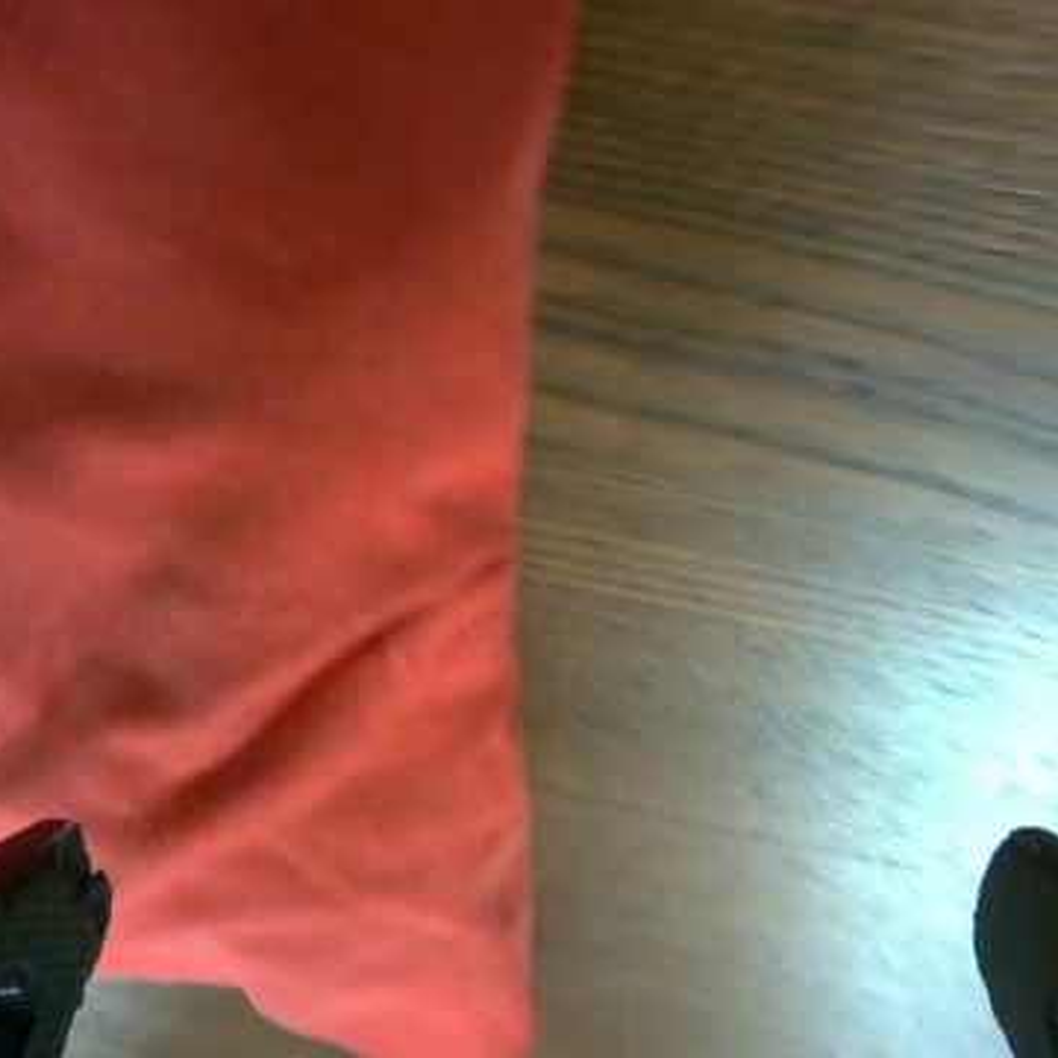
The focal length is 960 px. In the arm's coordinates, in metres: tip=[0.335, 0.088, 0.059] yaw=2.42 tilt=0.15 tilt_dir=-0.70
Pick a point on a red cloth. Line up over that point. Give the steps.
Red cloth: pixel (72, 263)
Where the gripper would land: (601, 567)
Error right in the image ≈ -0.066 m
Error up in the image ≈ 0.051 m
Image right, in the arm's axes = (cos(yaw), sin(yaw)) = (cos(2.42), sin(2.42)) = (-0.751, 0.661)
Image up, in the arm's axes = (-sin(yaw), cos(yaw)) = (-0.661, -0.751)
Move = error right × image right + error up × image up = -0.066 × (-0.751, 0.661) + 0.051 × (-0.661, -0.751) = (0.016, -0.082) m
Target = tip + move = (0.335, 0.088) + (0.016, -0.082) = (0.351, 0.006) m
Length of the move = √(0.016² + (-0.082)²) = 0.084 m
Already lined up (within 0.02 m)? 0.084 ≥ 0.02, so no
